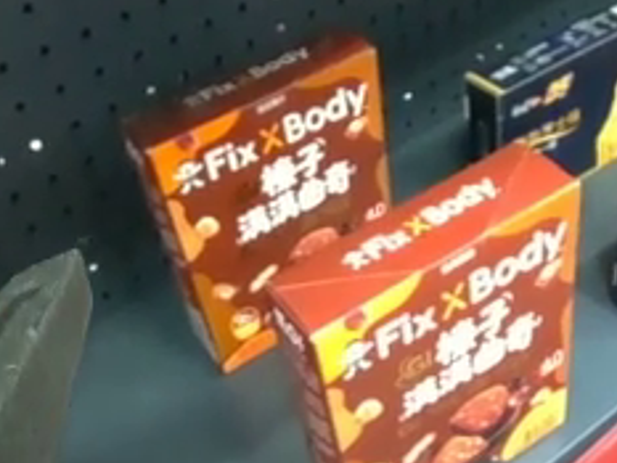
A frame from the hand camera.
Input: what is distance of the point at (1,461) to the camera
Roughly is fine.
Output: About 9 cm.
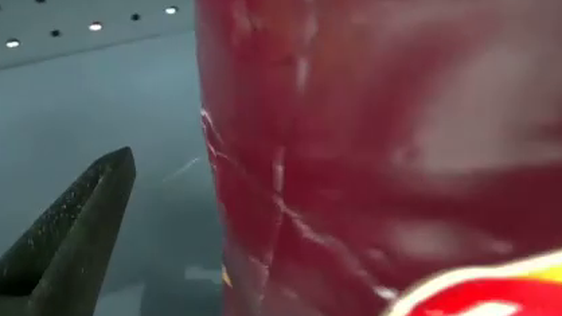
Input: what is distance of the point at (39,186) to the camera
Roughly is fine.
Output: About 23 cm.
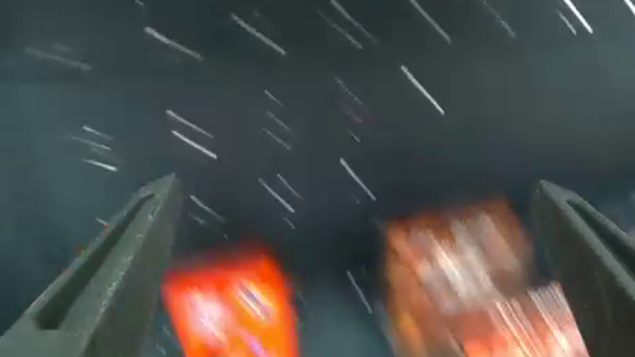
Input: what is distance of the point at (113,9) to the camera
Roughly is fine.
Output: About 41 cm.
